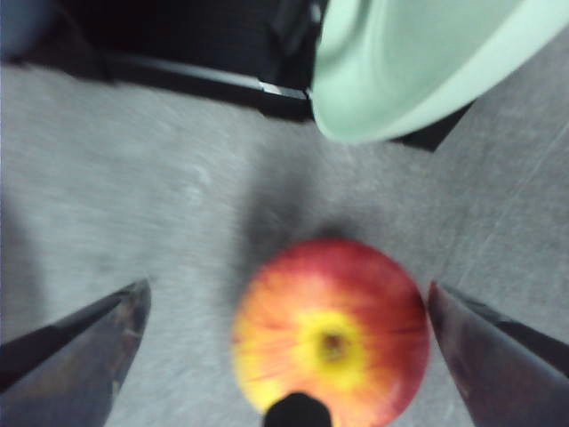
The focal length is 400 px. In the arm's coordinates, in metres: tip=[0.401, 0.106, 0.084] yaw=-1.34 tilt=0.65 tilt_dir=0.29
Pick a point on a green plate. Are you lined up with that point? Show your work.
Green plate: at (418, 61)
Going straight down, the gripper lands at: (291, 289)
Error right in the picture ≈ 0.042 m
Error up in the picture ≈ 0.075 m
Picture right, in the arm's axes = (cos(yaw), sin(yaw)) = (cos(-1.34), sin(-1.34)) = (0.229, -0.973)
Picture up, in the arm's axes = (-sin(yaw), cos(yaw)) = (0.973, 0.229)
Move = error right × picture right + error up × picture up = 0.042 × (0.229, -0.973) + 0.075 × (0.973, 0.229) = (0.083, -0.024) m
Target = tip + move = (0.401, 0.106) + (0.083, -0.024) = (0.484, 0.082) m
Length of the move = √(0.083² + (-0.024)²) = 0.086 m
Lined up (within 0.02 m)? 0.086 ≥ 0.02, so no
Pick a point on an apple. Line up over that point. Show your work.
Apple: at (331, 334)
Going straight down, the gripper lands at: (291, 289)
Error right in the picture ≈ 0.013 m
Error up in the picture ≈ -0.013 m
Picture right, in the arm's axes = (cos(yaw), sin(yaw)) = (cos(-1.34), sin(-1.34)) = (0.229, -0.973)
Picture up, in the arm's axes = (-sin(yaw), cos(yaw)) = (0.973, 0.229)
Move = error right × picture right + error up × picture up = 0.013 × (0.229, -0.973) + (-0.013) × (0.973, 0.229) = (-0.010, -0.016) m
Target = tip + move = (0.401, 0.106) + (-0.010, -0.016) = (0.391, 0.090) m
Length of the move = √((-0.010)² + (-0.016)²) = 0.019 m
Lined up to begin with (within 0.02 m)? 0.019 < 0.02, so yes
